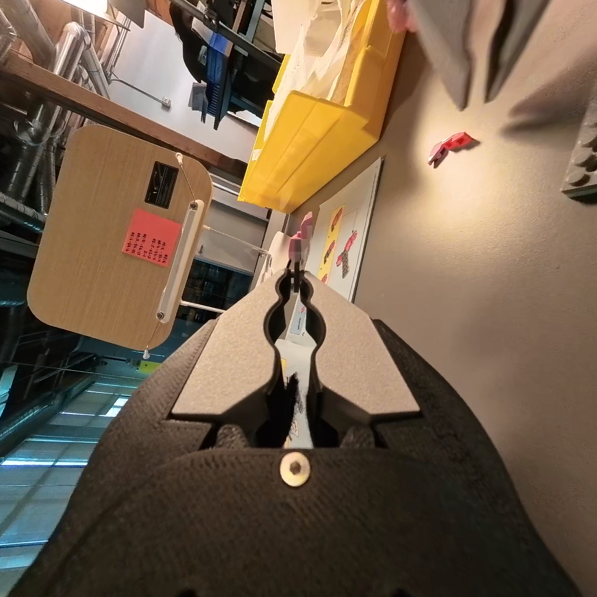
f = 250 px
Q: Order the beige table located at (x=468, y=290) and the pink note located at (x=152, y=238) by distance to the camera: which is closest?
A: The beige table.
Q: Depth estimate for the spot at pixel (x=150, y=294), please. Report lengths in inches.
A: Its depth is about 17.0 in.
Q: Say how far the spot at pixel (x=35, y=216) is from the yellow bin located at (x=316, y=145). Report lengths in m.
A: About 3.553 m apart.
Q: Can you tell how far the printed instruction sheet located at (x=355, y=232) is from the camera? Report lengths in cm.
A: It's 25.2 cm away.
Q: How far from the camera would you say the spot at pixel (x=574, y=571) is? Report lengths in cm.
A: 7.8 cm, roughly.
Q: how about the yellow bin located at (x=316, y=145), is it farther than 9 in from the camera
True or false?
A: true
